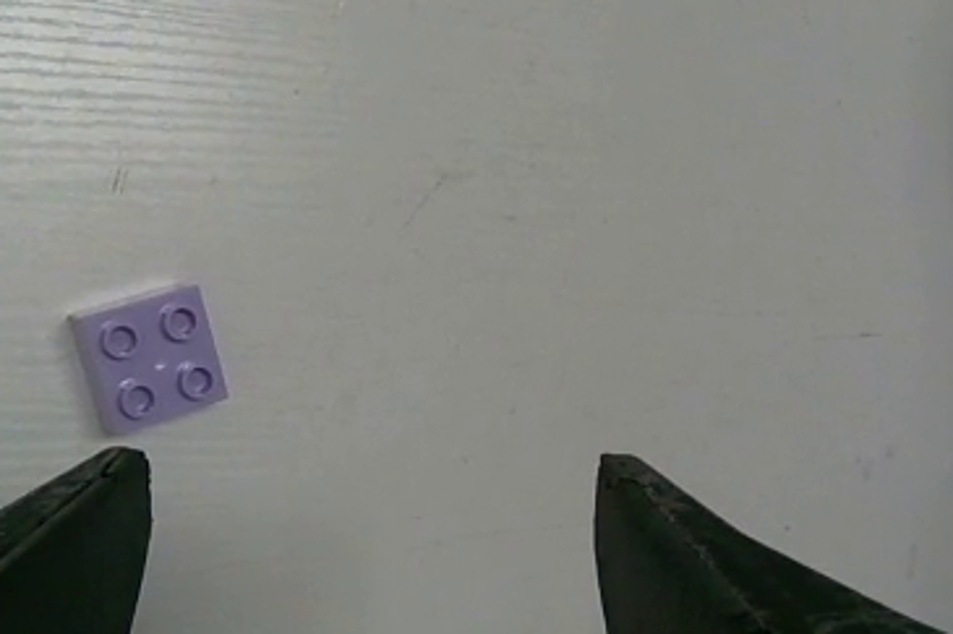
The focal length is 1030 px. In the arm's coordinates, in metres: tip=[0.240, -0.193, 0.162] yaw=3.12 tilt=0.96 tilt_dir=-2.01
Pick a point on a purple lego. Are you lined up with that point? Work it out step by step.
Purple lego: pixel (147, 348)
Where the gripper would land if it went straight down: (133, 410)
Error right in the image ≈ 0.004 m
Error up in the image ≈ 0.016 m
Image right, in the arm's axes = (cos(yaw), sin(yaw)) = (cos(3.12), sin(3.12)) = (-1.000, 0.022)
Image up, in the arm's axes = (-sin(yaw), cos(yaw)) = (-0.022, -1.000)
Move = error right × image right + error up × image up = 0.004 × (-1.000, 0.022) + 0.016 × (-0.022, -1.000) = (-0.004, -0.016) m
Goal = tip + move = (0.240, -0.193) + (-0.004, -0.016) = (0.236, -0.209) m
Length of the move = √((-0.004)² + (-0.016)²) = 0.016 m
Lined up (within 0.02 m)? 0.016 < 0.02, so yes
